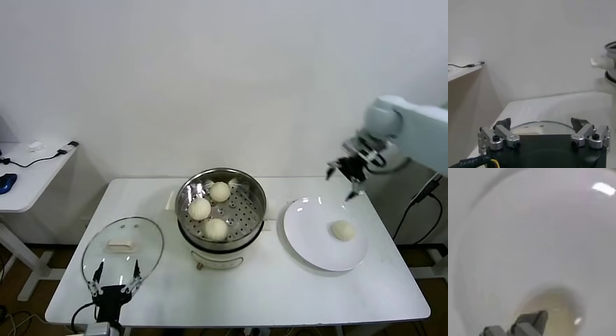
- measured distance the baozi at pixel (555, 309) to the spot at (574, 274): 58 mm.
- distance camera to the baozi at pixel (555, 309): 454 mm.
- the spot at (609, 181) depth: 414 mm.
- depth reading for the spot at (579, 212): 434 mm.
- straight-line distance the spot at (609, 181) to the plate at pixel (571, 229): 85 mm.
